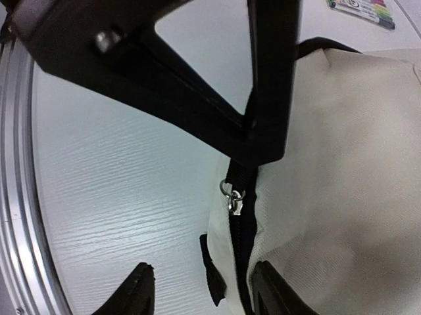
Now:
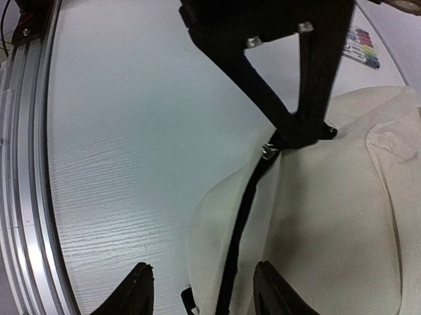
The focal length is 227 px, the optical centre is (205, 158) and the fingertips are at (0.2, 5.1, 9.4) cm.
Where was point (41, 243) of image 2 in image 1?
[30, 245]
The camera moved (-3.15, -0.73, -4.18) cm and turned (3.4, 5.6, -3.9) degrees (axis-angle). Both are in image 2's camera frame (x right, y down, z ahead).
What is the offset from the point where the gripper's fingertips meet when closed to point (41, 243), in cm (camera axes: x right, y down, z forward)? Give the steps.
Match in image 1: (30, 245)
Lens distortion: too large to triangulate
Depth by eye ≈ 21.2 cm
Right of the camera ≈ -19.9 cm
Down from the camera ≈ 10.4 cm
Offset = (right, down, depth) − fingertips = (-19.9, 10.4, 21.2) − (0.2, 5.1, 9.4) = (-20.1, 5.3, 11.8) cm
If I closed now, would that point be between the fingertips? no
